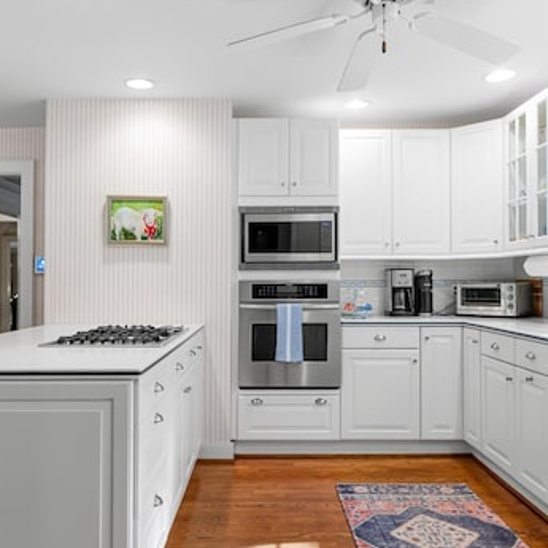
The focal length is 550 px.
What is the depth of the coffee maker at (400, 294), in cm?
421.5
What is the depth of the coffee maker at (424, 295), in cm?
423.0
